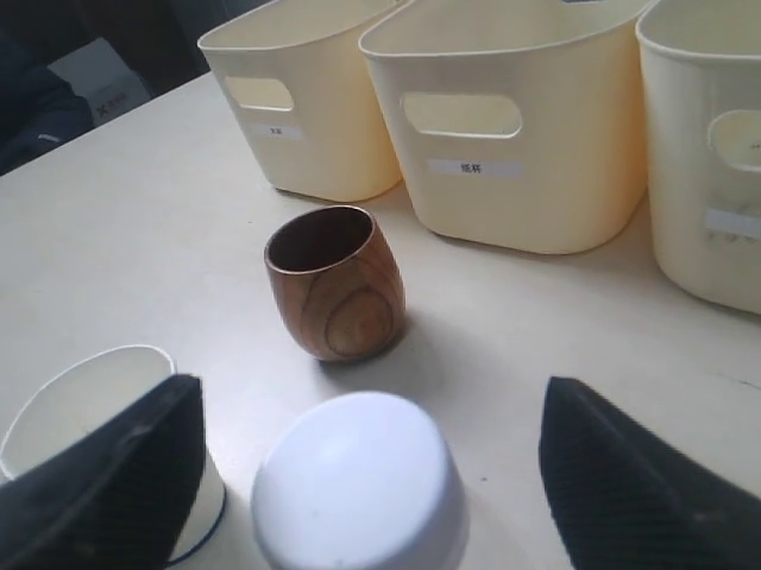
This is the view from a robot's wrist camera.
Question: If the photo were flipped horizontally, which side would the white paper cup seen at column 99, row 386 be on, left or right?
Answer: Right

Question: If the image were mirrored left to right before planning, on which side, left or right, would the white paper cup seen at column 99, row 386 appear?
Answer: Right

